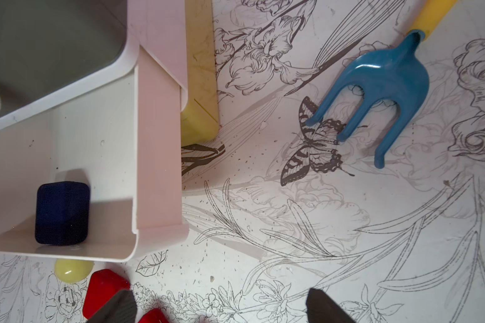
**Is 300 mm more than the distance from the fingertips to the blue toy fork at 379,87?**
yes

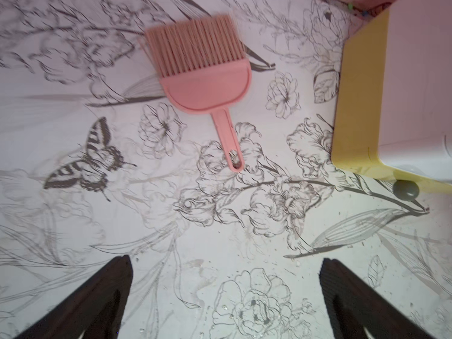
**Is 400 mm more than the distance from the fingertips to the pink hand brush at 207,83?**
yes

